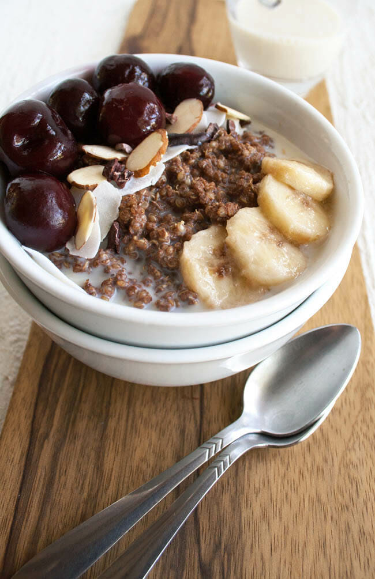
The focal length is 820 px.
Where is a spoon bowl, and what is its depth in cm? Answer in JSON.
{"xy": [300, 380], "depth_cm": 29.6}
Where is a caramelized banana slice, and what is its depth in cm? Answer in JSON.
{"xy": [215, 271], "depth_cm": 26.8}
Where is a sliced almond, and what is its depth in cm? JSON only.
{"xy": [85, 219], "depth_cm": 27.1}
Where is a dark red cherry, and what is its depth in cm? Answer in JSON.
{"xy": [40, 211], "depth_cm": 26.0}
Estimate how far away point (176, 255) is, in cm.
27.2
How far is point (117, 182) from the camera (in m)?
0.280
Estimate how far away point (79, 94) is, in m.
0.297
